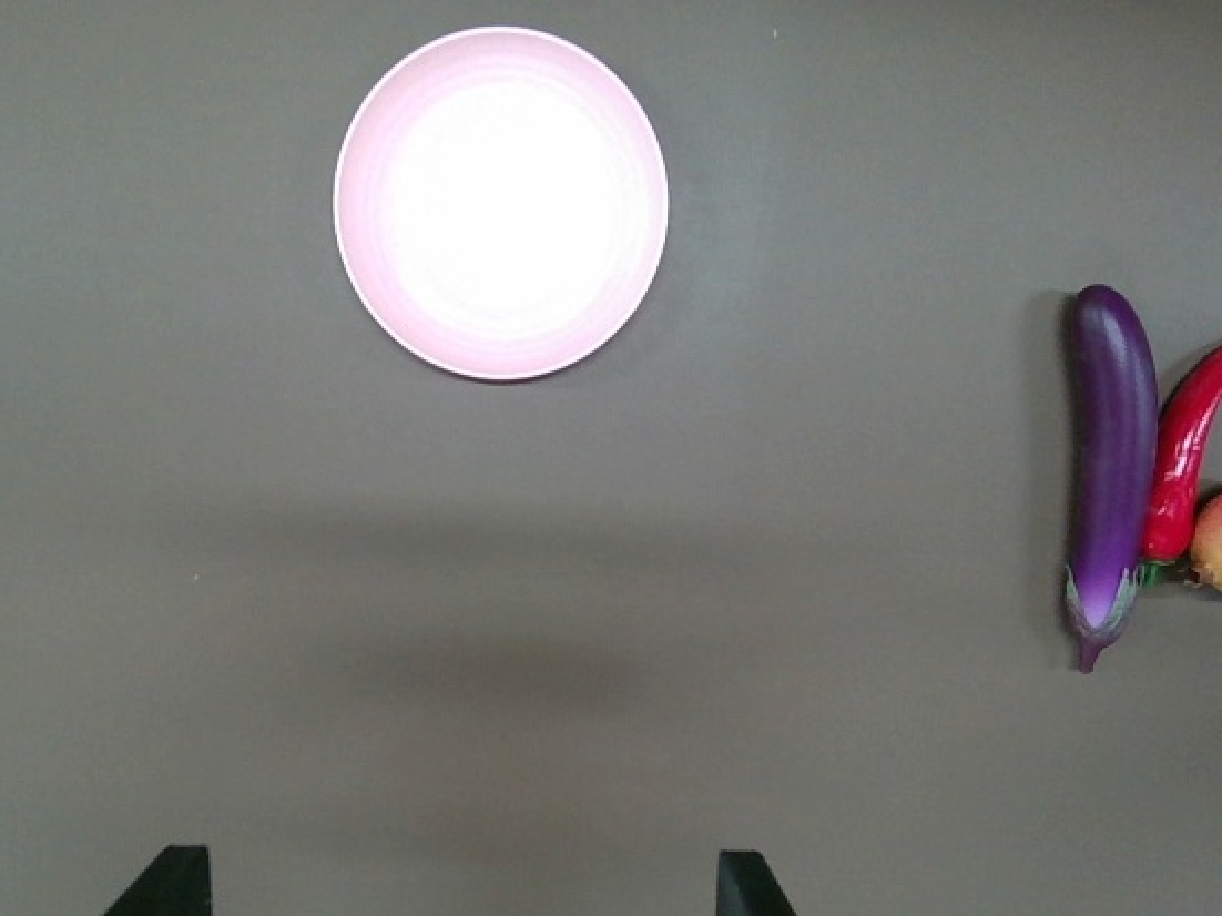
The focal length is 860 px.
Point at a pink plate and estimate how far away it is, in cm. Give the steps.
Position in the image: (502, 178)
Edge pixels: (335, 202), (666, 202)
Size in pixels = 666 - 335 = 331 px
Actual size ~ 19.6 cm
Distance from the camera = focal length * actual size / size in pixels = 860 * 19.6 / 331 = 50.9 cm
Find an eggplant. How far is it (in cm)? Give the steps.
Position in the image: (1114, 364)
Edge pixels: (1107, 644), (1116, 294)
Size in pixels = sqrt((1116 - 1107)**2 + (644 - 294)**2) = 350 px
Actual size ~ 22.1 cm
Distance from the camera = focal length * actual size / size in pixels = 860 * 22.1 / 350 = 54.3 cm
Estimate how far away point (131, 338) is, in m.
0.544
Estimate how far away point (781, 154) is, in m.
0.518
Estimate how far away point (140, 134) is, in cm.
51.9
